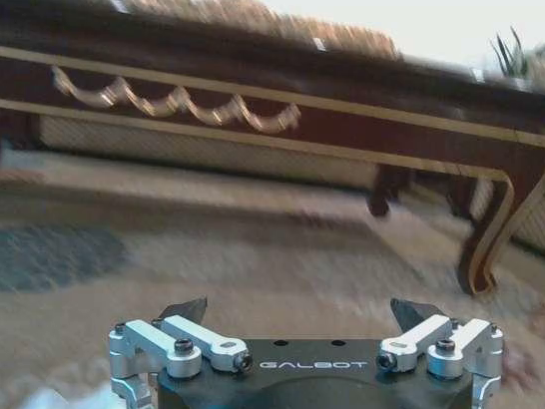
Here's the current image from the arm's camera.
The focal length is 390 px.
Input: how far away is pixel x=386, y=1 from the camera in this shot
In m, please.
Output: 2.73 metres
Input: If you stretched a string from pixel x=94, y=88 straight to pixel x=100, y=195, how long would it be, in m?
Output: 0.70 metres
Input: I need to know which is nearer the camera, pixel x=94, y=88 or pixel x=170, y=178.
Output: pixel x=94, y=88
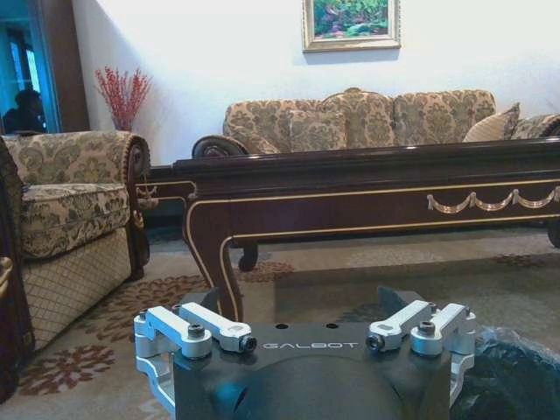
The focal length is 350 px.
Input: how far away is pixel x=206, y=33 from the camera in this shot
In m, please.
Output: 2.76 metres
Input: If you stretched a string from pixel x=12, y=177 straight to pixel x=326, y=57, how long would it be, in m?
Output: 2.56 metres
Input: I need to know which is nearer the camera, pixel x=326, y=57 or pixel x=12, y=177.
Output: pixel x=12, y=177
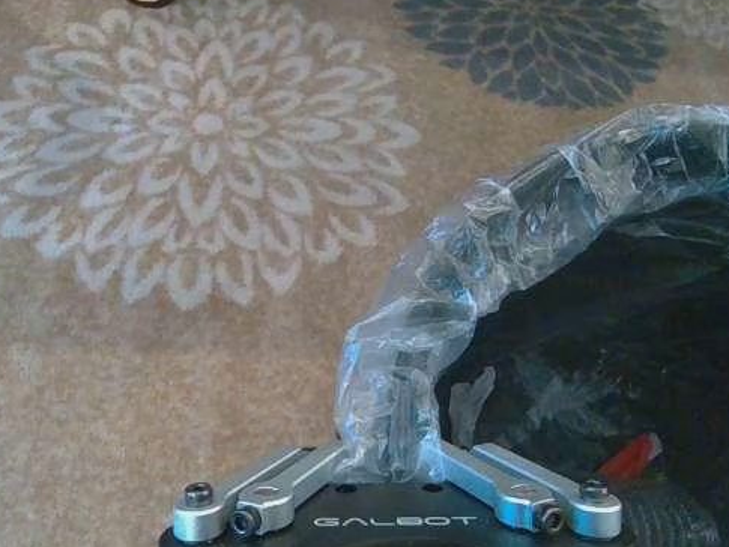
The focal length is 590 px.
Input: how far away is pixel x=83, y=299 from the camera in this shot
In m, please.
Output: 0.52 metres
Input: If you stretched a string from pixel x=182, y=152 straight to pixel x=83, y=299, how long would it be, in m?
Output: 0.19 metres
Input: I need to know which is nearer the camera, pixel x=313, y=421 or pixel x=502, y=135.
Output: pixel x=313, y=421
